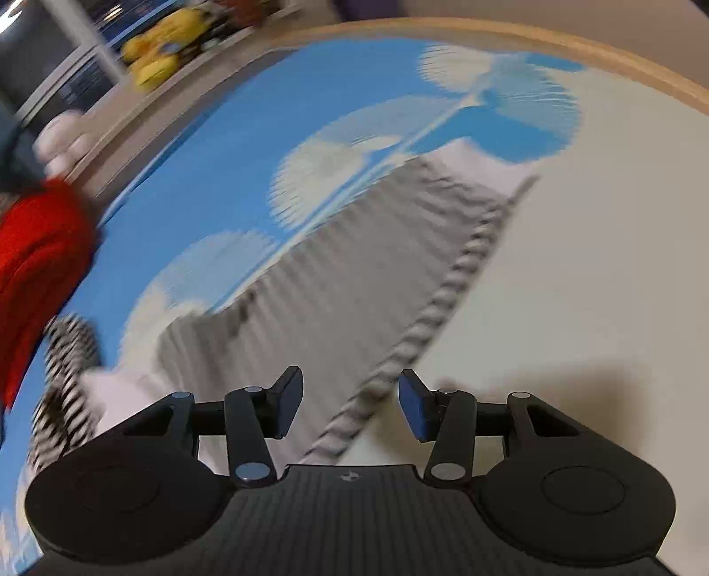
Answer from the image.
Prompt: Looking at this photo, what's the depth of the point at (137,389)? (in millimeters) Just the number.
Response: 301

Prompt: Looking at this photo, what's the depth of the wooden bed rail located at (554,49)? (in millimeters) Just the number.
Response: 359

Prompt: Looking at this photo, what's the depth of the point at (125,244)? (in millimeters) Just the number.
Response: 522

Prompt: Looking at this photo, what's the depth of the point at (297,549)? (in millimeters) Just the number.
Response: 38

